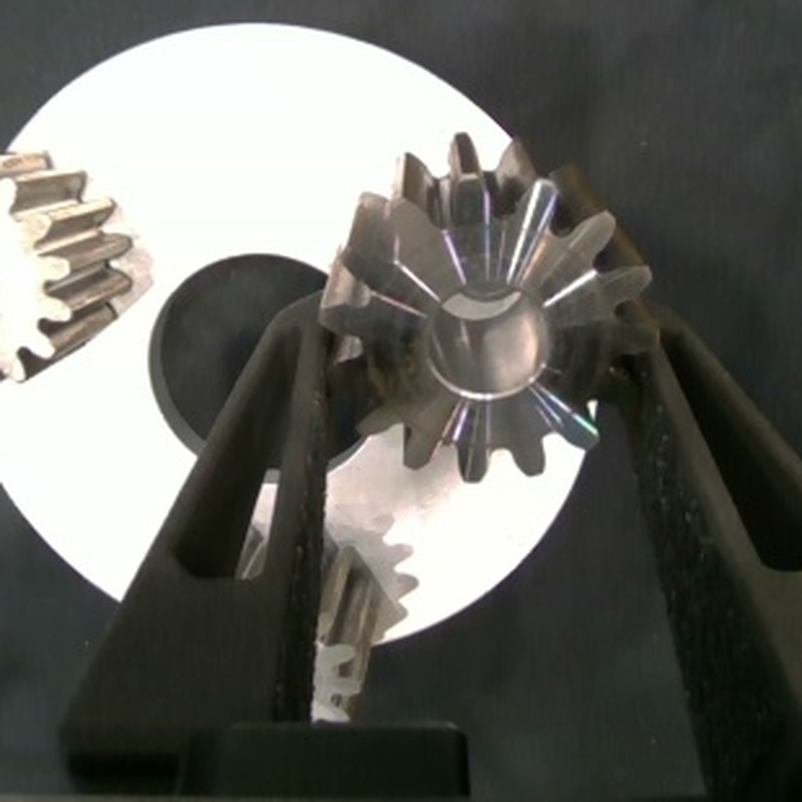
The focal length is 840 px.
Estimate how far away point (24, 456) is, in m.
0.193
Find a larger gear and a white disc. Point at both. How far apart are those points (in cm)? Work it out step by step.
Larger gear: pixel (472, 296), depth ≈ 10.1 cm
White disc: pixel (236, 125), depth ≈ 16.6 cm
Offset in the image plane ≈ 5.6 cm
Depth offset = 16.6 - 10.1 = 6.5 cm
Distance = sqrt(offset in the image plane^2 + depth offset^2) = sqrt(5.6^2 + 6.5^2) = 8.6 cm
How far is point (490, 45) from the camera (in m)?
0.164
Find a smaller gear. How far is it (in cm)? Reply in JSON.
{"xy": [1, 283], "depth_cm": 15.0}
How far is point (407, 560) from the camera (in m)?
0.190
